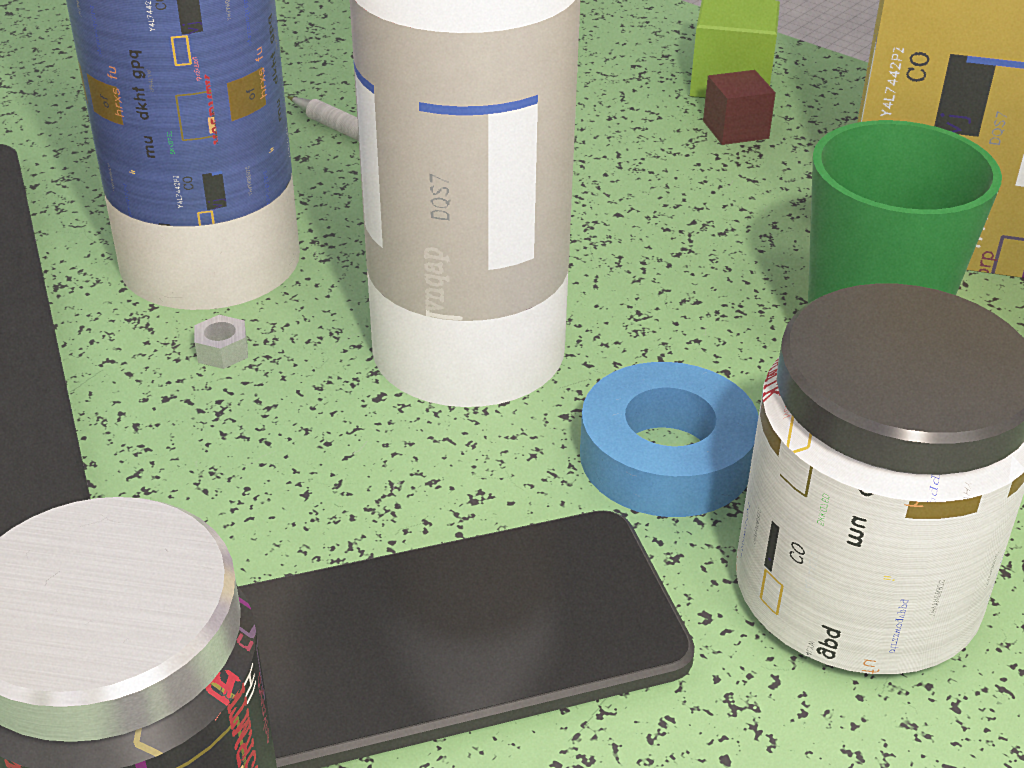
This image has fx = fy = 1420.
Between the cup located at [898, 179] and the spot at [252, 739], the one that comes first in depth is the spot at [252, 739].
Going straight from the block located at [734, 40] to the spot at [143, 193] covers 311 mm.
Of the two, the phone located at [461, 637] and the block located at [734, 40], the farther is the block.
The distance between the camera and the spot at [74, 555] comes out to 304 mm.
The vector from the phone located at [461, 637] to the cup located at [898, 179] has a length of 246 mm.
